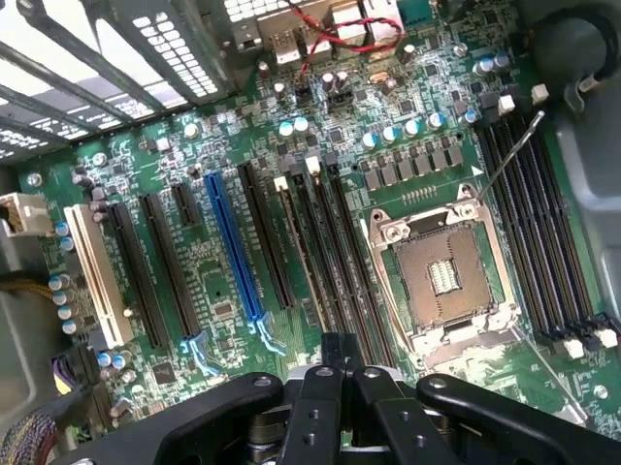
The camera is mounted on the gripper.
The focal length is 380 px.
dist the motherboard seen at (x=243, y=223) to the CPU socket seen at (x=444, y=276) (m) ... 0.128
depth to the CPU socket seen at (x=444, y=276) (m) ... 0.234
the motherboard seen at (x=243, y=223) range from camera (m) ... 0.234
